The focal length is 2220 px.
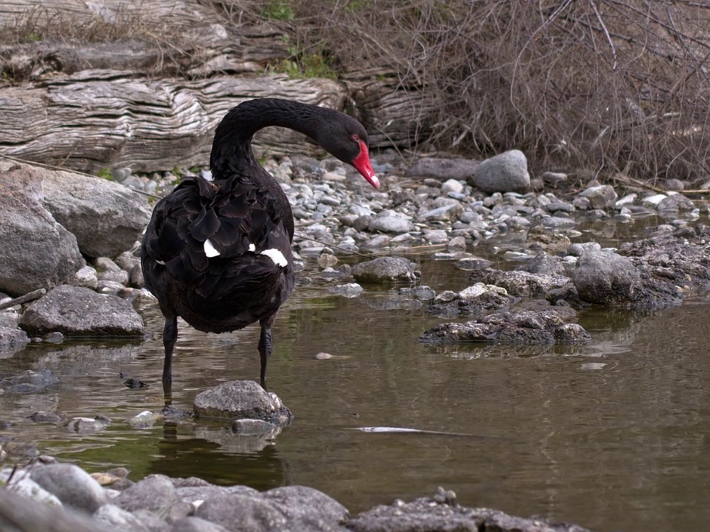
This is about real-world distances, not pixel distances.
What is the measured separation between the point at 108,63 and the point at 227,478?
1404 centimetres

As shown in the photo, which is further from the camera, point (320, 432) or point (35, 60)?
point (35, 60)

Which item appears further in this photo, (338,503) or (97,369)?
(97,369)

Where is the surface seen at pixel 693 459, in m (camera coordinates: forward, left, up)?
(7.62, -1.17, -0.67)

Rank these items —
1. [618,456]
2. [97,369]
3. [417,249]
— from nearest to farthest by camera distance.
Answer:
[618,456]
[97,369]
[417,249]

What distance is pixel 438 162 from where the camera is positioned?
24071 mm

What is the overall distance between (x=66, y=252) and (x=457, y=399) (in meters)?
4.98

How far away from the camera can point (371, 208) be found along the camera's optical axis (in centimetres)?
2077

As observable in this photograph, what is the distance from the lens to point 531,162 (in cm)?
2418

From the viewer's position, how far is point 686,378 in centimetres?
994

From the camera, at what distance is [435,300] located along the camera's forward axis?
13.7m

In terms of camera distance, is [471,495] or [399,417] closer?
[471,495]

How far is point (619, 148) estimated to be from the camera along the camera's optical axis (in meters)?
22.7

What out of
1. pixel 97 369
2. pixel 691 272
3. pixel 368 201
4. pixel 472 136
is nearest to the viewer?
pixel 97 369

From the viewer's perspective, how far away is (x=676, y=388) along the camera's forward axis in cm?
957

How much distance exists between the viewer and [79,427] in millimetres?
8621

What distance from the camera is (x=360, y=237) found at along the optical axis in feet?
61.4

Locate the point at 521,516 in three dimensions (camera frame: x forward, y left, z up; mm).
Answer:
(6600, -495, -746)

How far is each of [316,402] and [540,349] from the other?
218cm

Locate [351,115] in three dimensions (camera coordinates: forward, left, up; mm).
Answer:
(25113, 34, 1707)

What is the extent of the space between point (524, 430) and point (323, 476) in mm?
1181

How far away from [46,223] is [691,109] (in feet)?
32.0

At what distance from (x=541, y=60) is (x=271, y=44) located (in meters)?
4.16
